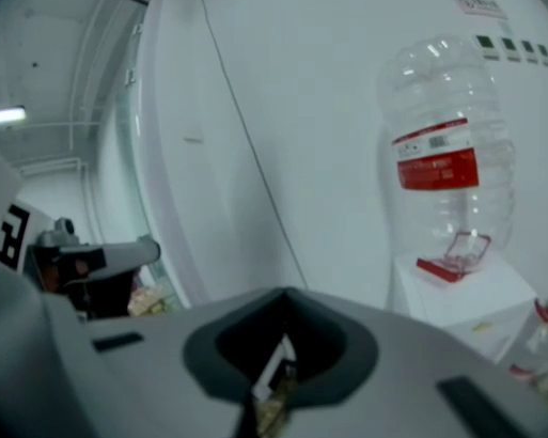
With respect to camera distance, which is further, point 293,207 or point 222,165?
point 222,165

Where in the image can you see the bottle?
(447, 167)

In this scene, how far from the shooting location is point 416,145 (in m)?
0.18

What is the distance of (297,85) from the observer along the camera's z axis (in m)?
0.41

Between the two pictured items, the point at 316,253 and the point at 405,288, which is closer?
the point at 405,288

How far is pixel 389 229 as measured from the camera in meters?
0.41

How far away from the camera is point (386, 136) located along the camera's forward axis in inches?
13.62

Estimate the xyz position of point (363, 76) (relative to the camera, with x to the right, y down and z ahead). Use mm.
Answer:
(249, -401, 318)

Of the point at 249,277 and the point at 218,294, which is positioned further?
the point at 249,277

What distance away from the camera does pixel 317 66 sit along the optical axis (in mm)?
364

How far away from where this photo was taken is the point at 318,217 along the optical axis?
502 mm

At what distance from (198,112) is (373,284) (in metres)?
0.99

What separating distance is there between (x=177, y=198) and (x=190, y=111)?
1.327ft

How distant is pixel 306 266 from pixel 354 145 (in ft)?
1.42

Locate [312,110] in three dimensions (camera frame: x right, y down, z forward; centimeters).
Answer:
(11.3, -32.6, 41.7)

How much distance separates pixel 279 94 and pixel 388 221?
1.726 ft

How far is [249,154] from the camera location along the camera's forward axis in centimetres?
55.6

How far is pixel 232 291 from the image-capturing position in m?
0.66
